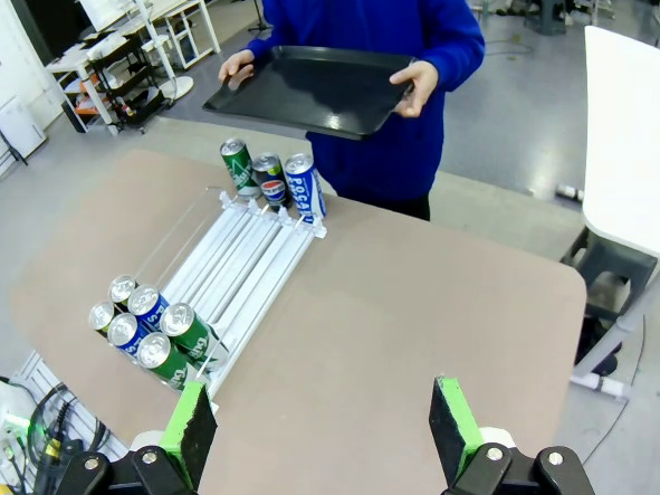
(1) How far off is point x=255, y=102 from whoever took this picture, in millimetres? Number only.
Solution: 764
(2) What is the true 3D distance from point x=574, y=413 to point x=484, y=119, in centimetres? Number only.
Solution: 173.5
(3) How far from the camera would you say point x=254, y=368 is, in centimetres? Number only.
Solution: 61.0
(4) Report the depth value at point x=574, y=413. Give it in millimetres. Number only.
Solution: 1251
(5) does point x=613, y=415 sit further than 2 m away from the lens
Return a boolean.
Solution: False
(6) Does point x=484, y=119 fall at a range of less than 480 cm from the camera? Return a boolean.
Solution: True
